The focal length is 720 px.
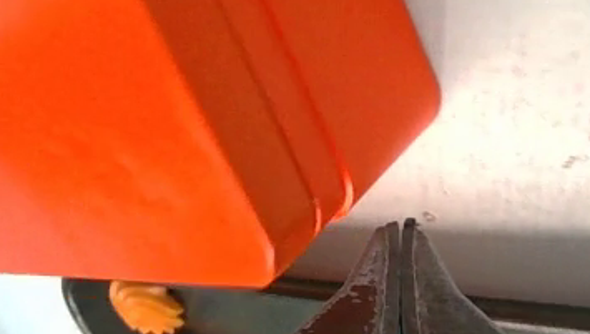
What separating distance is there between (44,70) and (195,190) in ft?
0.155

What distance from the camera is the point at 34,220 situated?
22.9 centimetres

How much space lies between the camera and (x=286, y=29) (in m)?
0.160

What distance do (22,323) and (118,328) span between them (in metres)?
0.153

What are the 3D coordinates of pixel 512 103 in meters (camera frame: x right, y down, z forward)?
(0.059, -0.017, 0.189)

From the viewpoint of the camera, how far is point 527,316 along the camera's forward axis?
0.700ft

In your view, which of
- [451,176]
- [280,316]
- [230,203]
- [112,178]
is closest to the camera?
[230,203]

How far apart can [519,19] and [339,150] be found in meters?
0.057

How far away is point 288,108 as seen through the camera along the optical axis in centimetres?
16.1

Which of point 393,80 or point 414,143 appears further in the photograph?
point 414,143

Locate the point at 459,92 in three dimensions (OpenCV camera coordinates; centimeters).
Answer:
(4.7, -2.1, 19.8)

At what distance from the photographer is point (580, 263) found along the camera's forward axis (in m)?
0.204

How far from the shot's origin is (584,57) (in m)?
0.169

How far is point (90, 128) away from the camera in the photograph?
6.97 inches

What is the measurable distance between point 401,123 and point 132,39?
7.4 centimetres

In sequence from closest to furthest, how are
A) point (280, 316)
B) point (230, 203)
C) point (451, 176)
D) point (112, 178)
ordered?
point (230, 203), point (112, 178), point (451, 176), point (280, 316)

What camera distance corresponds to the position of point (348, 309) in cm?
9.8

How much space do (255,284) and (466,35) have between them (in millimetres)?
85

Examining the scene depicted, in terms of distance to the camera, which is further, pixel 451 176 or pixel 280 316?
pixel 280 316

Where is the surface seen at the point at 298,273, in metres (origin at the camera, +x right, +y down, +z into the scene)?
(0.002, 0.043, 0.292)

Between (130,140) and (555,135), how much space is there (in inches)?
4.26

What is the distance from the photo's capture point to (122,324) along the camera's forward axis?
1.287ft

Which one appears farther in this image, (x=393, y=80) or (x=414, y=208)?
(x=414, y=208)
